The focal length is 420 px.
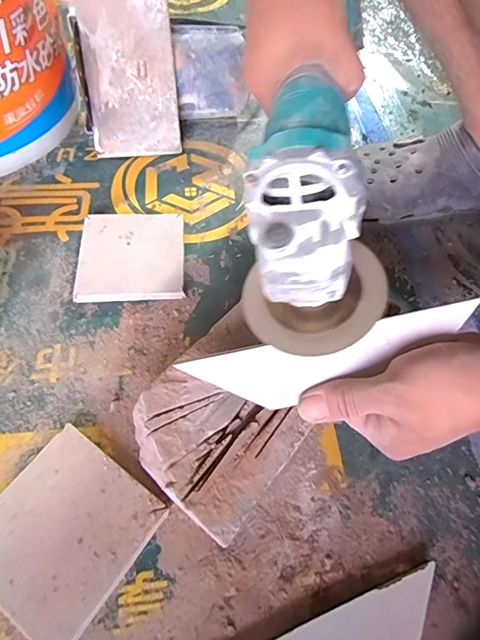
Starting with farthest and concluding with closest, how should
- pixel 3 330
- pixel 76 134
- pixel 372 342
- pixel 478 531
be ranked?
1. pixel 76 134
2. pixel 3 330
3. pixel 478 531
4. pixel 372 342

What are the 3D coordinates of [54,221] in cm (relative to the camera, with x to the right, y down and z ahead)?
(-19.2, -10.3, 43.3)

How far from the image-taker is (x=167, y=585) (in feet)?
0.952

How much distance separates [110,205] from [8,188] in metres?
0.115

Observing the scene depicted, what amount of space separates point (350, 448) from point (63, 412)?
22.6 centimetres

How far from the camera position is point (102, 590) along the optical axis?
0.280 meters

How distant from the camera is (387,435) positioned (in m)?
0.270

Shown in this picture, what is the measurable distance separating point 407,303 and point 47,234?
0.362 m

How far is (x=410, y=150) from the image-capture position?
0.423 m

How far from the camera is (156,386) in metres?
0.306

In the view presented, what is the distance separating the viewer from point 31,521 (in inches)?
11.68

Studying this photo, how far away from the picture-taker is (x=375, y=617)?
0.898 ft

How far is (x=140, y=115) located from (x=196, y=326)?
10.40 inches

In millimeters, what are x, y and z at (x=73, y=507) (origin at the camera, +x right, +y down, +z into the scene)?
(-112, 126, 301)

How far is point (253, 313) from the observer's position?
11.71 inches

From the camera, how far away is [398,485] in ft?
1.066

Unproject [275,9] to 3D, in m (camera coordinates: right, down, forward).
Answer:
(0.023, -0.206, 0.261)

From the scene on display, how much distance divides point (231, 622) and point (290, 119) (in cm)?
31.8

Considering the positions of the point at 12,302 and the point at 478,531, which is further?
the point at 12,302

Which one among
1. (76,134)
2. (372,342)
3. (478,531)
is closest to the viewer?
(372,342)

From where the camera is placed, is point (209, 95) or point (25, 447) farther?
point (209, 95)

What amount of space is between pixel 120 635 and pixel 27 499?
4.08 inches

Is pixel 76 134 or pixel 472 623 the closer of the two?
pixel 472 623
